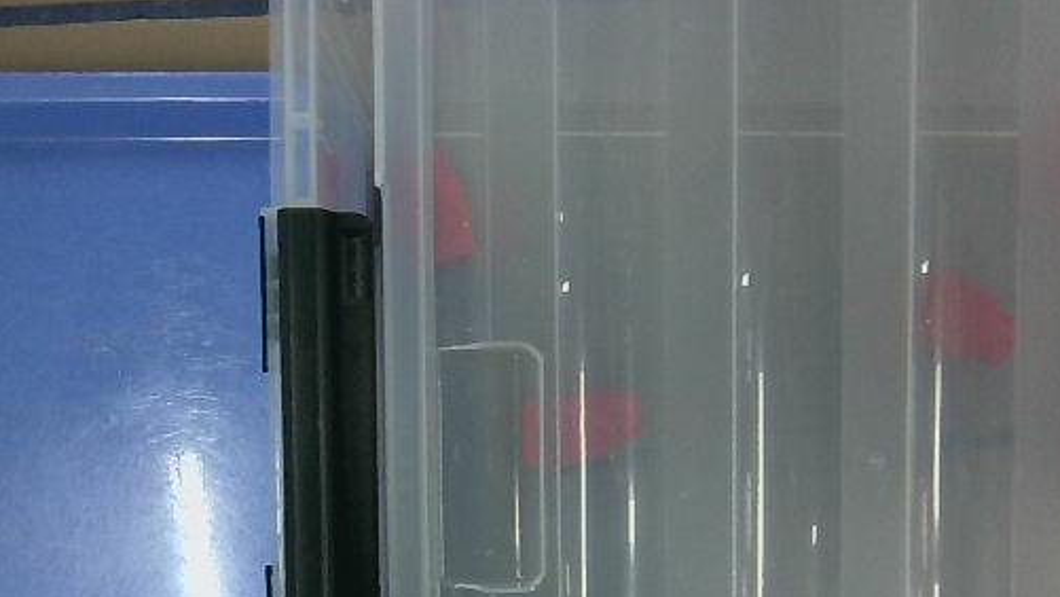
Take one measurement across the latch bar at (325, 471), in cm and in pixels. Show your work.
True size ~ 3.4 cm
Edges: (276, 472), (378, 470)
Apparent size = sqrt((378 - 276)**2 + (472 - 470)**2) = 102 px
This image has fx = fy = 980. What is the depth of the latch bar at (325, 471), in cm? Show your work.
Distance from the camera = focal length * true size / apparent size = 980 * 3.4 / 102 = 32.7 cm
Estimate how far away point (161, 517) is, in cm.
50.2
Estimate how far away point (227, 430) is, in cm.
50.0
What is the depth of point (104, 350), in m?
0.497
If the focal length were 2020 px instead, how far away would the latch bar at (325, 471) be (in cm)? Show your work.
Distance from the camera = focal length * true size / apparent size = 2020 * 3.4 / 102 = 67.3 cm
